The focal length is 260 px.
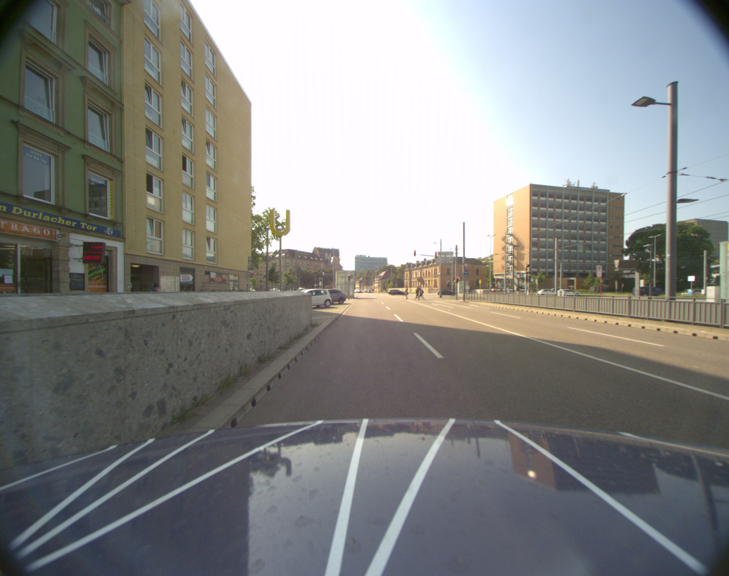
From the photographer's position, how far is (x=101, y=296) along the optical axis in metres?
13.1

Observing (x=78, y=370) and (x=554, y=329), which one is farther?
(x=554, y=329)

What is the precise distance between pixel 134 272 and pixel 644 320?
27336 millimetres

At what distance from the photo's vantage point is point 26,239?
9.85 m

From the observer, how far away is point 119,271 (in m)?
13.8

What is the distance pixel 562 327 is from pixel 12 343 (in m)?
13.7

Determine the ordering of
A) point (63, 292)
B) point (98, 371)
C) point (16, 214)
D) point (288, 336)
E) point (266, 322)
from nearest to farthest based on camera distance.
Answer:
point (98, 371)
point (266, 322)
point (288, 336)
point (16, 214)
point (63, 292)

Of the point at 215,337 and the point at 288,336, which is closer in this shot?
the point at 215,337

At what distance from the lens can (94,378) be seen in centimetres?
197

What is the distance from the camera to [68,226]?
11.3 m

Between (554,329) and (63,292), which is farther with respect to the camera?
(63,292)

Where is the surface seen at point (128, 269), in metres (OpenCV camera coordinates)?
(-13.16, -1.19, 14.22)

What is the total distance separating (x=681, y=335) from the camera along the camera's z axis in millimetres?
8592

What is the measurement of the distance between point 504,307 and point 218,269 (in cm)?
2435

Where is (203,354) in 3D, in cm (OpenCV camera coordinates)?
(-209, 82, 329)

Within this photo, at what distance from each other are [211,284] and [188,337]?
2199cm

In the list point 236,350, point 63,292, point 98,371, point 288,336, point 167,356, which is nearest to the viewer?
point 98,371

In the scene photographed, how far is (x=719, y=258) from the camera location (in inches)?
626

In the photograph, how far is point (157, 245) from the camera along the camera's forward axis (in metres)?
16.3

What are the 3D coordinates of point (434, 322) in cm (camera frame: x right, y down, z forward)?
(307, 142, 1157)

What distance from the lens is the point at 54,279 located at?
11064 millimetres

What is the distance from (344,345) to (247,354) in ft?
10.9

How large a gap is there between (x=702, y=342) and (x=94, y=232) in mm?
24257
